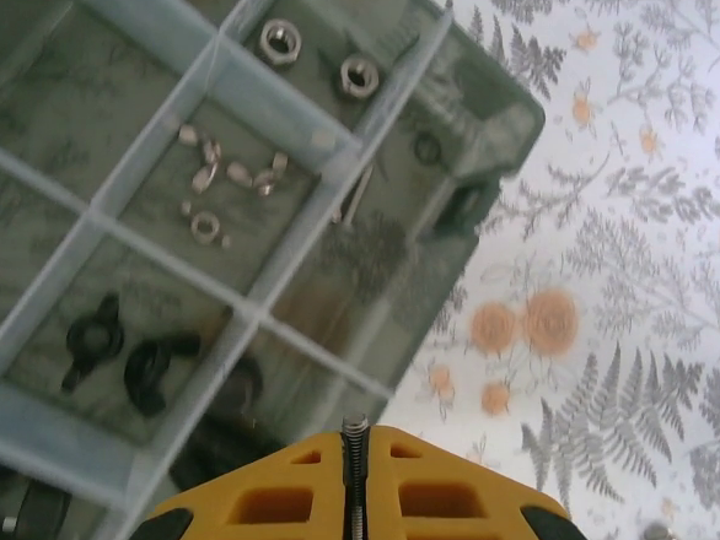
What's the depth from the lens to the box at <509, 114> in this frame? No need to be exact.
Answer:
9 inches.
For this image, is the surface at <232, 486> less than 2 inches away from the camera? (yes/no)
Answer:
No.
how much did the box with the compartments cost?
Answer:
i can't tell what it cost from a photo.
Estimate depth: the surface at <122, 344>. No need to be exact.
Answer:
8 inches.
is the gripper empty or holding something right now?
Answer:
it's holding a thin threaded metal piece between its jaws.
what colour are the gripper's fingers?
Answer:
they're a yellow-orange colour.
